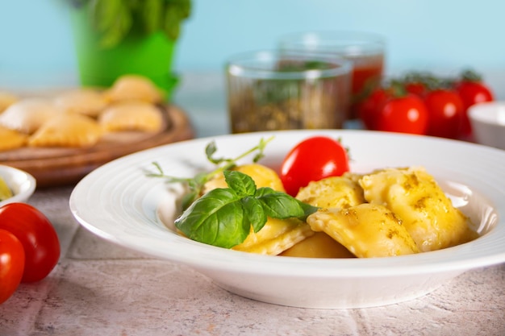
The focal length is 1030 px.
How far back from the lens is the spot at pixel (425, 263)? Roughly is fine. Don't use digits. Forty-one centimetres.
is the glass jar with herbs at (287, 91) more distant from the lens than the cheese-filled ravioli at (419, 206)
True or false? True.
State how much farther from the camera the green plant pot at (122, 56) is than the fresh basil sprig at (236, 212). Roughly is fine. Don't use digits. Forty-two centimetres.
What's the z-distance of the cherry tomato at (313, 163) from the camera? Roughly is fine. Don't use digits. Fifty-five centimetres.
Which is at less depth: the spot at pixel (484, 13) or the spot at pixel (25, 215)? The spot at pixel (25, 215).
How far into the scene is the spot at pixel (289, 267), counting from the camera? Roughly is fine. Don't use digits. Forty-one centimetres.
